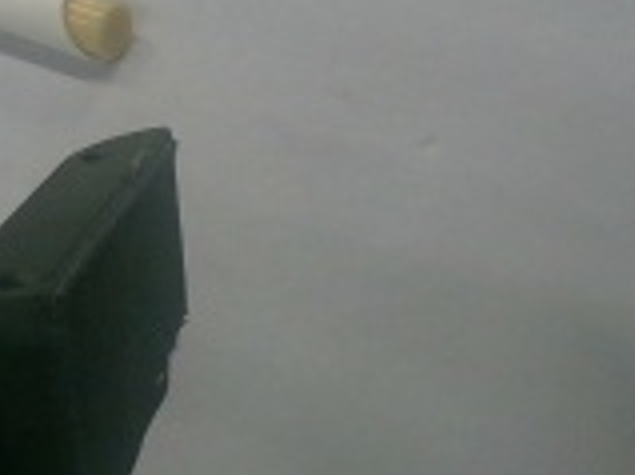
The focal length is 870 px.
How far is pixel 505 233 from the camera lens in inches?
5.20

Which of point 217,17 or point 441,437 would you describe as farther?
point 217,17

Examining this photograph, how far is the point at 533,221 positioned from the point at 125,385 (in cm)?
7.2

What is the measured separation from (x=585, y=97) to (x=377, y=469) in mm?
68

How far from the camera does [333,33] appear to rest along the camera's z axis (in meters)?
0.151

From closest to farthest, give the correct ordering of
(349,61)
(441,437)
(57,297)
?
(57,297) → (441,437) → (349,61)

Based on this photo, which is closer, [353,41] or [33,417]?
[33,417]

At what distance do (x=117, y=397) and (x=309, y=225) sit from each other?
5.9 centimetres

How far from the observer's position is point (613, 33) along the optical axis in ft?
0.467

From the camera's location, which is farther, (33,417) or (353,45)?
(353,45)

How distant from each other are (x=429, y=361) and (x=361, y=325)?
0.011 metres

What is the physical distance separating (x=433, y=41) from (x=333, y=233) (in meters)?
0.039

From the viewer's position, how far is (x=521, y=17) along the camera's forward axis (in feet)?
0.480

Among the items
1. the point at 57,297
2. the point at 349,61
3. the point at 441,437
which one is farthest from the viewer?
the point at 349,61

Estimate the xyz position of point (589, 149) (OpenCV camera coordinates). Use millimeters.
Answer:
(44, -14, 135)

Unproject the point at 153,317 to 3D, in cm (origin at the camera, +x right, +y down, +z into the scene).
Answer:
(-1.7, 0.8, 9.4)

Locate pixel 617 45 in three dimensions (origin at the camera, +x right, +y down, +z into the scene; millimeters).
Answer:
(51, -32, 141)

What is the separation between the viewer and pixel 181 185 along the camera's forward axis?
0.472 feet

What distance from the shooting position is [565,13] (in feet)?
0.477

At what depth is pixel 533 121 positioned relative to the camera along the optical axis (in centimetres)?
13.9

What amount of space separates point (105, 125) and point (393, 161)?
5.0 centimetres

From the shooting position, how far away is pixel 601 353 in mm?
123

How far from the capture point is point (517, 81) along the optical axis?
14.2 centimetres
